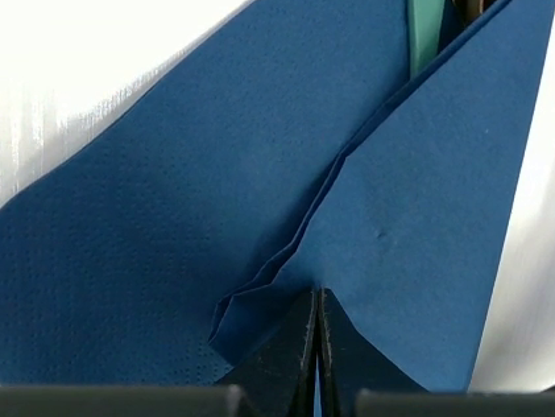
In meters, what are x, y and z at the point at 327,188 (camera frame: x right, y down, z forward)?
(0.014, -0.005, 0.141)

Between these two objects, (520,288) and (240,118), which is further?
(520,288)

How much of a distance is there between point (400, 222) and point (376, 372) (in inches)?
2.83

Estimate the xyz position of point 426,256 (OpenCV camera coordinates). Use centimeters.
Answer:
(4.7, 1.5, 16.0)

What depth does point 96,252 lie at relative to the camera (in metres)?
0.12

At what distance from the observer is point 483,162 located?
15.9cm

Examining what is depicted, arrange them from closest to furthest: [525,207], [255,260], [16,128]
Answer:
[16,128], [255,260], [525,207]

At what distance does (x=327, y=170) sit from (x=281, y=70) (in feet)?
0.10

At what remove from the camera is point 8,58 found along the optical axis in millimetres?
106

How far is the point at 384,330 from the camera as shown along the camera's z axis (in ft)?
0.53

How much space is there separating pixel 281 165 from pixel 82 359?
2.60 inches

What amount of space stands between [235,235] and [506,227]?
0.10 metres

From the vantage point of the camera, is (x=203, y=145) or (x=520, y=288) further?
(x=520, y=288)

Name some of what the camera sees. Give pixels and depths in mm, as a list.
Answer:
- napkin (357, 252): 149 mm

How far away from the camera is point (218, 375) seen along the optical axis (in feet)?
0.45

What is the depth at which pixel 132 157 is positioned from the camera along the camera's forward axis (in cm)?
11.7

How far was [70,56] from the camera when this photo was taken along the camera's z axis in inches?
4.35

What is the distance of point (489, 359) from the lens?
20.0cm
